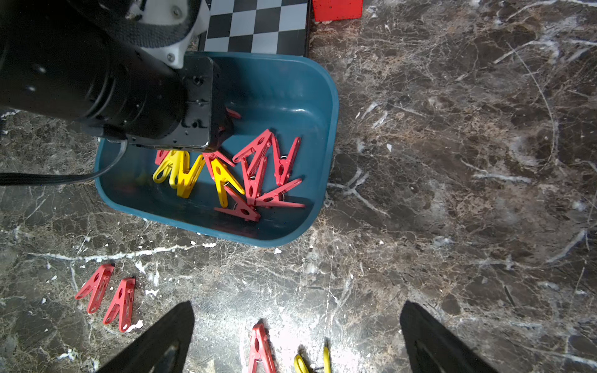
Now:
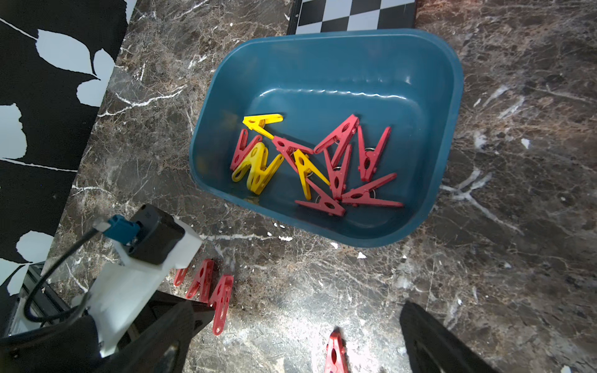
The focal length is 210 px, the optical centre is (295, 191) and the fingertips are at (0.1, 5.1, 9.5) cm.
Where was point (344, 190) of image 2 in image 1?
[258, 196]
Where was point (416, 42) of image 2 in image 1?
[305, 68]
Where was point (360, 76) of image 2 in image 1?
[270, 92]
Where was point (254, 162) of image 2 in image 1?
[176, 165]
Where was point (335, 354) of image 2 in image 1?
[258, 343]
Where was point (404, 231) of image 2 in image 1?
[304, 227]
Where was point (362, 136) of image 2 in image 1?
[276, 147]
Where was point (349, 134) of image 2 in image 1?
[264, 146]
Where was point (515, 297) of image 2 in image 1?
[387, 266]
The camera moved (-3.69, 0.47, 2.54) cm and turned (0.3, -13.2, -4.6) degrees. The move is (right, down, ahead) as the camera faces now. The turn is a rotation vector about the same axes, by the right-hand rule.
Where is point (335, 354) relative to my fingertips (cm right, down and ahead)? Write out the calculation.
Same point in image 1: (258, 343)
Lens distortion: small
With the camera's turn undone = (258, 343) rotated by (-0.3, 13.2, 4.6) degrees = (295, 340)
Shift in x = 295 − 335 = -40 px
Pixels from centre = 295 − 295 = 0 px
Depth = (focal length × move right − pixels from centre × move ahead) / shift = (210 × (-3.69) − 0 × 2.54) / (-40) = (-774.9 − 0) / (-40) = -774.9 / (-40) = 19.4 cm
Right of the camera ≈ 3.8 cm
Down from the camera ≈ 14.1 cm
Offset = (right, down, depth) − fingertips = (3.8, 14.1, 19.4) − (0.1, 5.1, 9.5) = (3.7, 9.0, 9.9) cm
Between the fingers? no
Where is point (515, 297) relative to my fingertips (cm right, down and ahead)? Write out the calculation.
Same point in image 1: (387, 266)
Lens distortion: small
With the camera's turn undone = (387, 266) rotated by (-0.3, 13.2, 4.6) degrees = (445, 288)
Shift in x = 445 − 515 = -70 px
Pixels from centre = 445 − 295 = 150 px
Depth = (focal length × move right − pixels from centre × move ahead) / shift = (210 × (-3.69) − 150 × 2.54) / (-70) = (-774.9 − 381) / (-70) = -1155.9 / (-70) = 16.5 cm
Right of the camera ≈ 17.4 cm
Down from the camera ≈ 7.9 cm
Offset = (right, down, depth) − fingertips = (17.4, 7.9, 16.5) − (0.1, 5.1, 9.5) = (17.3, 2.8, 7.0) cm
Between the fingers? no
